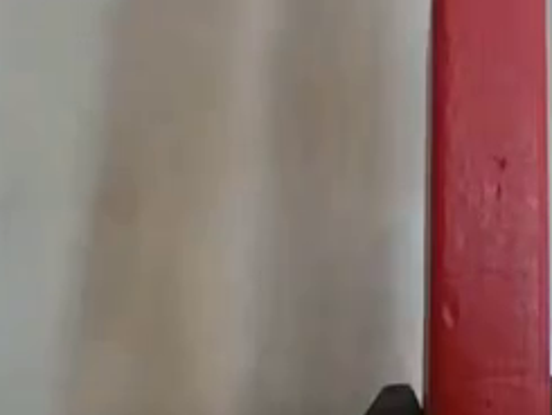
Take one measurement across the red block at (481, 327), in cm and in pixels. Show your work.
Real span ≈ 1.4 cm
Edges: (426, 327), (548, 327)
Apparent span = 548 − 426 = 122 px
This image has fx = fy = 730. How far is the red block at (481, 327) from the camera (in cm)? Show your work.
Distance from the camera = focal length × real span / apparent span = 730 × 1.4 / 122 = 8.4 cm
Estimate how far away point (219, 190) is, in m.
0.191
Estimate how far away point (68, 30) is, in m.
0.200
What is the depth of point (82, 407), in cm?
17.7
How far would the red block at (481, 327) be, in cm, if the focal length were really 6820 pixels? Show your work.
Distance from the camera = focal length × real span / apparent span = 6820 × 1.4 / 122 = 78.3 cm
